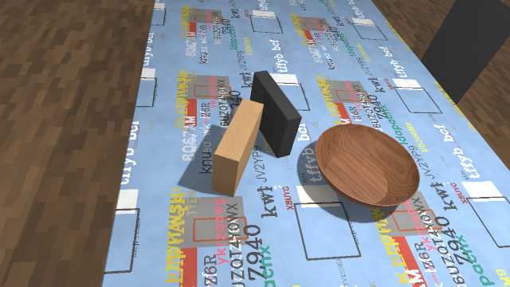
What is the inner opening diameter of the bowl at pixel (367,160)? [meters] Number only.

0.18

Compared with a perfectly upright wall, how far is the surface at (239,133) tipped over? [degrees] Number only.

90

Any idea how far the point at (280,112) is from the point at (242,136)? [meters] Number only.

0.09

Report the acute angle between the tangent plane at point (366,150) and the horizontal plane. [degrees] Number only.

50

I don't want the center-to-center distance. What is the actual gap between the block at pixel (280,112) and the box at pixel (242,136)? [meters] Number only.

0.02

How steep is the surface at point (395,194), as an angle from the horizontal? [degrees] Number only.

51

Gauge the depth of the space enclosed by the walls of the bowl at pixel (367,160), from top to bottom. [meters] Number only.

0.05

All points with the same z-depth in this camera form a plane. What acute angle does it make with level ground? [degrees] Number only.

44

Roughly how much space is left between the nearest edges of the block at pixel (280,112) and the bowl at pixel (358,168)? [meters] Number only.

0.04

